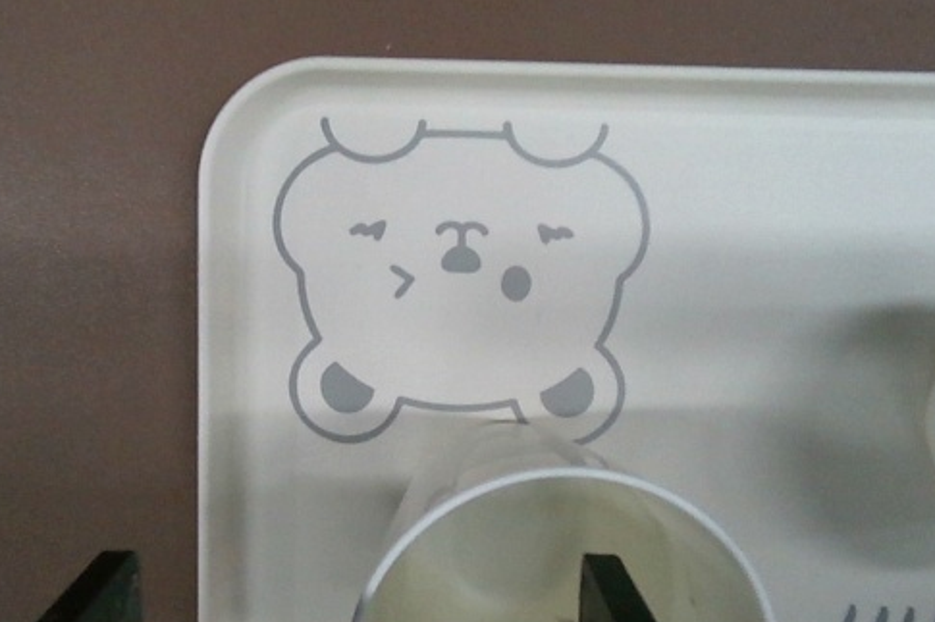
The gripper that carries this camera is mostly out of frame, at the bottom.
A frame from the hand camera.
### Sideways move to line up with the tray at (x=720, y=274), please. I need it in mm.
Approximately 97 mm right.

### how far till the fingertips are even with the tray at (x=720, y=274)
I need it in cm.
Estimated 5.0 cm.

